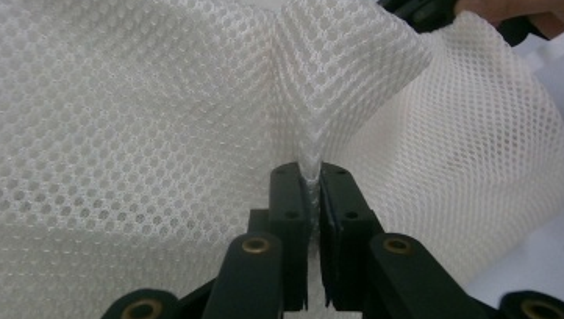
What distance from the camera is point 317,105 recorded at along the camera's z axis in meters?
0.11

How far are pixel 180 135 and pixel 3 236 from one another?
0.06 metres

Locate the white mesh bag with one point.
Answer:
[99, 124]

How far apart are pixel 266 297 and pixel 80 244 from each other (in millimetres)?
79

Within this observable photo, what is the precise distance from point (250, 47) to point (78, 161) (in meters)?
0.08

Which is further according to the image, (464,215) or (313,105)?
(464,215)

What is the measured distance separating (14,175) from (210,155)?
0.06 m

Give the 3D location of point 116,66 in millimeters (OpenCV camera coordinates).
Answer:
(-60, -34, 122)

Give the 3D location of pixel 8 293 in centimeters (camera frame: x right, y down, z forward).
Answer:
(-8.0, 3.9, 9.6)

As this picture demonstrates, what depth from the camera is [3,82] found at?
0.10 metres

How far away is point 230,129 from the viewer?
5.44 inches

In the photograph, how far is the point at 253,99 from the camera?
0.14m

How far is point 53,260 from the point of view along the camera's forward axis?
102 millimetres

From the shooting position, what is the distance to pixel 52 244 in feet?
0.33

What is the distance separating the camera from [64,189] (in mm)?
105

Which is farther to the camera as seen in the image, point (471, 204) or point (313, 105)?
point (471, 204)

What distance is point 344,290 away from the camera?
0.08 m

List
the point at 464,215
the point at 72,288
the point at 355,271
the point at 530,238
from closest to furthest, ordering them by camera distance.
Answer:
the point at 355,271
the point at 72,288
the point at 464,215
the point at 530,238
